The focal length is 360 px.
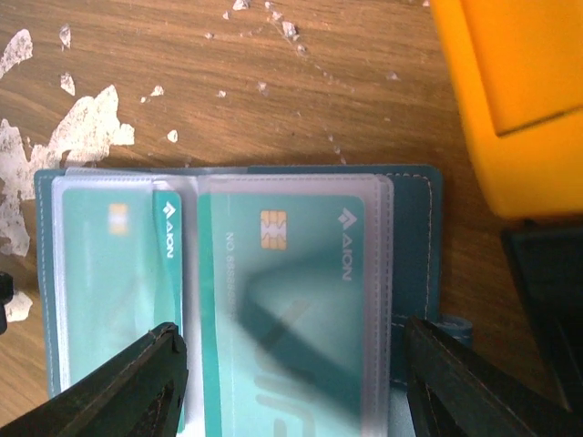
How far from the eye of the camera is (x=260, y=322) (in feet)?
0.345

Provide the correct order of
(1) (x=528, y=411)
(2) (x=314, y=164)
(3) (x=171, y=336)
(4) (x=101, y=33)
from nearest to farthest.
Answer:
(1) (x=528, y=411), (3) (x=171, y=336), (2) (x=314, y=164), (4) (x=101, y=33)

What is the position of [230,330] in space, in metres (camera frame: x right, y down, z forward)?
(-0.019, 0.034, 0.110)

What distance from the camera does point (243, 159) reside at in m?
0.121

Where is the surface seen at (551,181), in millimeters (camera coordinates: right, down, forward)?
(45, -7, 61)

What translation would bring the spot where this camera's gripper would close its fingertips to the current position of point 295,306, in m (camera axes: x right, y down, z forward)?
(0.000, -0.009, 0.004)

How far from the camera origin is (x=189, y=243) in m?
0.117

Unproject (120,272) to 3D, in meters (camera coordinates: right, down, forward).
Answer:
(-0.062, 0.019, 0.127)

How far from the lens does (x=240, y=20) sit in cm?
11.7

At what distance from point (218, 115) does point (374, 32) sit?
57 mm

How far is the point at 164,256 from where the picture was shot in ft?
0.390

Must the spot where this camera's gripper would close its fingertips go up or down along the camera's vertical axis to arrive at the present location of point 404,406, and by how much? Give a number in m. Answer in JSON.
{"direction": "down", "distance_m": 0.019}

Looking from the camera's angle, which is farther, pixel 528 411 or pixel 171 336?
pixel 171 336

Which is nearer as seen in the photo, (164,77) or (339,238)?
(339,238)

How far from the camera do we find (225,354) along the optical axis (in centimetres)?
11.2

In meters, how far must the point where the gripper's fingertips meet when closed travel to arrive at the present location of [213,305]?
0.031

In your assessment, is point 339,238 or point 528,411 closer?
point 528,411

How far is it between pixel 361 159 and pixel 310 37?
4.1 centimetres

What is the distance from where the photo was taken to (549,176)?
0.199ft

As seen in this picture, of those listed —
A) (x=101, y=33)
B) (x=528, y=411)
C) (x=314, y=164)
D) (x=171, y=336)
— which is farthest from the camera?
(x=101, y=33)

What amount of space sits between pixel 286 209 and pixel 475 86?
5.3 centimetres

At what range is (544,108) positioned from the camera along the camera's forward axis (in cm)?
6.2

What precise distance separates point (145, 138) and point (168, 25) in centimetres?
4.1

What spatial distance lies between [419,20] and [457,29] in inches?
1.52

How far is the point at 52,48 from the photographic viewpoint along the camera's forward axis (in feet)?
0.488

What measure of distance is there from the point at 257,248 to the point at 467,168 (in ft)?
0.204

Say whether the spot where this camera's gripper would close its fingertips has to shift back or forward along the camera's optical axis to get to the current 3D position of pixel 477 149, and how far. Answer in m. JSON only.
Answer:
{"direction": "back", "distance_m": 0.029}
